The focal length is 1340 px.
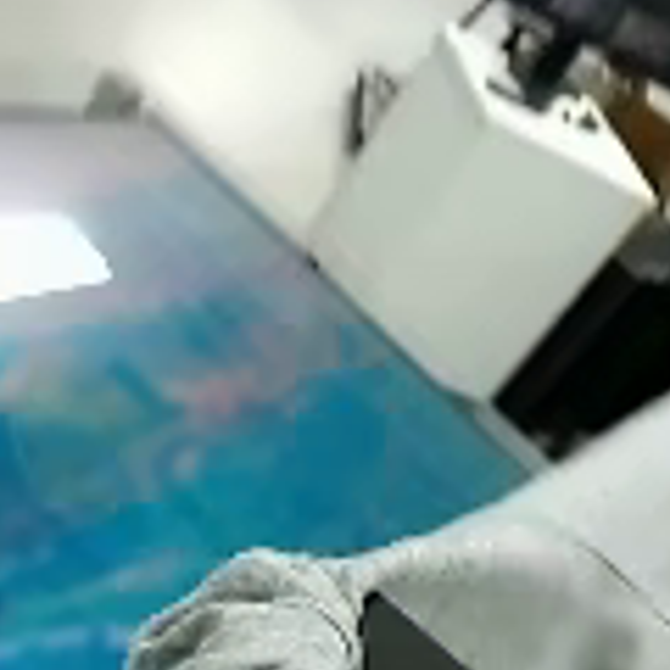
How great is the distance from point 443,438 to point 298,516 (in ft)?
0.89

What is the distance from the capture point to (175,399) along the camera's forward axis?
1.09 m

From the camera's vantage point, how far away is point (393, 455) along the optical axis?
1.21 meters

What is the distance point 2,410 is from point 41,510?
10.1 cm

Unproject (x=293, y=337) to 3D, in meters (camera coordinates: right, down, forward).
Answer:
(-0.040, 0.003, 1.283)

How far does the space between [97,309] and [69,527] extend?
0.28 metres

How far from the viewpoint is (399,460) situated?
47.33 inches

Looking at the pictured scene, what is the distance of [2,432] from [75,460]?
5.5 centimetres

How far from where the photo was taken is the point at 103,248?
1.23 m

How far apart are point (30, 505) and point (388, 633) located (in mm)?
778

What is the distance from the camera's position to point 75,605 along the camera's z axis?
2.761 feet

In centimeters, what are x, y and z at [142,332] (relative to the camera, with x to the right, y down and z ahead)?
(-16.4, -0.2, 114.9)

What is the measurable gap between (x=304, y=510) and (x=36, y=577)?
0.896 ft

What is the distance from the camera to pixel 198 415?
1088 mm

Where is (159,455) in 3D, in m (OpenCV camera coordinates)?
(-0.134, 0.091, 1.017)

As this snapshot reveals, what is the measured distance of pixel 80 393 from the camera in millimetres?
1029

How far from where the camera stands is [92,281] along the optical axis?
1.17m

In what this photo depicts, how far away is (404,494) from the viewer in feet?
3.81
